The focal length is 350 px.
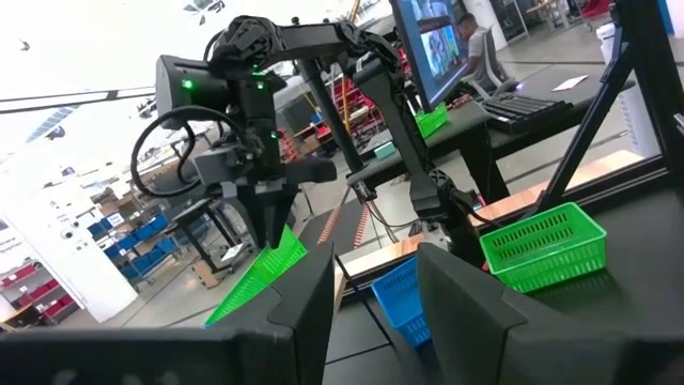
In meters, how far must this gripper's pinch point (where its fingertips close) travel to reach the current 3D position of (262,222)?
0.338

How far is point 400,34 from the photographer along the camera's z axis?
78.7 cm

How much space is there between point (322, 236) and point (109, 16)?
3.063 m

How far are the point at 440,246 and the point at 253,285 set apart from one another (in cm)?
36.5

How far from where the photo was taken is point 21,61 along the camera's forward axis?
3125 millimetres

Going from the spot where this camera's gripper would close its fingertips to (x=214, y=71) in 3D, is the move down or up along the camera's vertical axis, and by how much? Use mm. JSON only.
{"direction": "up", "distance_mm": 163}

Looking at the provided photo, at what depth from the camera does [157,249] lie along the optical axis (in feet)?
15.538

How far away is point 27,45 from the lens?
122.04 inches

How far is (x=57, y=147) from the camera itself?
4118mm

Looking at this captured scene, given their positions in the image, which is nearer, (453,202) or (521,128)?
(453,202)

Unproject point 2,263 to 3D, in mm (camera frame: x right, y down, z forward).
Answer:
(-3924, 776, 3933)

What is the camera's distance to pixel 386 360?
54.2 cm

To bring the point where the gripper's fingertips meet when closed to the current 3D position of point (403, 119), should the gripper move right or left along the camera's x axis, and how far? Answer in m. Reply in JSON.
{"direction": "right", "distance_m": 0.091}

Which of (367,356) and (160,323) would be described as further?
(160,323)

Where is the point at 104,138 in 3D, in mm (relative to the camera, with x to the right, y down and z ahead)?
(-3092, -736, 4401)

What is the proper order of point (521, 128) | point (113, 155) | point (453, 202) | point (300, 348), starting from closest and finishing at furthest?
point (300, 348), point (453, 202), point (521, 128), point (113, 155)

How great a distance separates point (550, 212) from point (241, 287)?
516 millimetres

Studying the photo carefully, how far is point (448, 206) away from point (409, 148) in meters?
0.130

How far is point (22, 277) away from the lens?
13.264 feet

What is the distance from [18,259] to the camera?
4.015m

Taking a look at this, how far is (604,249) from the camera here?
0.473 m

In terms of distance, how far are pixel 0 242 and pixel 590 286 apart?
18.106 feet

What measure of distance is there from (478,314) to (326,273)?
36mm

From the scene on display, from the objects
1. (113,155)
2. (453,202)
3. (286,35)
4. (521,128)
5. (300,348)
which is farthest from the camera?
(113,155)

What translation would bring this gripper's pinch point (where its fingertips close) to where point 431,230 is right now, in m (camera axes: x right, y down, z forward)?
(0.173, 0.054, 0.627)

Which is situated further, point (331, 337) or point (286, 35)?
point (331, 337)

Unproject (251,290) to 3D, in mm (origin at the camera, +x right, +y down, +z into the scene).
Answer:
(-150, 152, 556)
